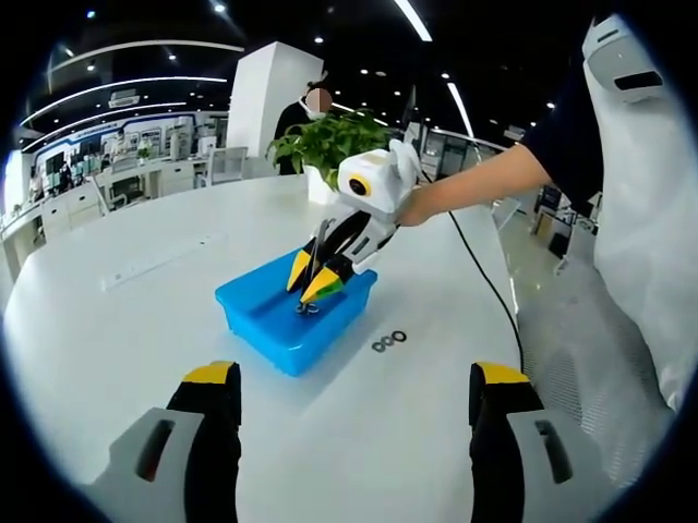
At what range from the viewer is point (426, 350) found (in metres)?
0.26

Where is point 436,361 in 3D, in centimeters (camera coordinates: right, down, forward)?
(9.9, 11.7, 24.3)

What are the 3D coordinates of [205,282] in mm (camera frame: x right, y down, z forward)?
(-227, 31, 301)

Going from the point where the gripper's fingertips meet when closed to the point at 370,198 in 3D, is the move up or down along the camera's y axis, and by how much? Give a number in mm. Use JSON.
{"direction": "up", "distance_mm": 125}

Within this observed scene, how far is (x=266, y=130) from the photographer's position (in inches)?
105.16

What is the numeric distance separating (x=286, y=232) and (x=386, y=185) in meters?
0.35

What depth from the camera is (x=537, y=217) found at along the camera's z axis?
4.11m

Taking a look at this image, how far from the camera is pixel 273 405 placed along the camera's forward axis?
169 mm

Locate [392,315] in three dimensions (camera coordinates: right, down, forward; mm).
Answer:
(54, 73, 311)

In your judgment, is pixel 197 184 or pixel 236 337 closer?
pixel 236 337

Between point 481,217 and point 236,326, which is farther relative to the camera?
point 481,217

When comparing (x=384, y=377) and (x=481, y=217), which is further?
(x=481, y=217)

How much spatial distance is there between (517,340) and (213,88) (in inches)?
243.06

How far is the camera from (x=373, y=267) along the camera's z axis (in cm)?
42.3

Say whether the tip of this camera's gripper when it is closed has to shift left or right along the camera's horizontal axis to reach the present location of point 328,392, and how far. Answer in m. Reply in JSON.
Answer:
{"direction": "left", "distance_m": 0.027}

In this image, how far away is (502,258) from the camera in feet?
1.91

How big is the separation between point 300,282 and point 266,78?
3.44m

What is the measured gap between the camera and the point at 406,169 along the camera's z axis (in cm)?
21.2

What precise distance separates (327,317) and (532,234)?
240.91 inches

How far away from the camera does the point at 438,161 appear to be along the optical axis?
4.84m

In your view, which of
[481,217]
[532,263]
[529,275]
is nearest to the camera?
[481,217]

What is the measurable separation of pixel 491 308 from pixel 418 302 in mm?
145

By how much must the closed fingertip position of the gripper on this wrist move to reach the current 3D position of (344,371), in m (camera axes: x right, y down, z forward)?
(-0.013, 0.054, 0.104)

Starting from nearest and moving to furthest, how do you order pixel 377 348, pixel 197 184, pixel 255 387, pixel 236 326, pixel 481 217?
pixel 255 387 → pixel 236 326 → pixel 377 348 → pixel 481 217 → pixel 197 184

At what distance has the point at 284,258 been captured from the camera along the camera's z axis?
303 millimetres

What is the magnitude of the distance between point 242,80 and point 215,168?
1853 millimetres

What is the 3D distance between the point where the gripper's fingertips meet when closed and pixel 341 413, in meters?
0.10
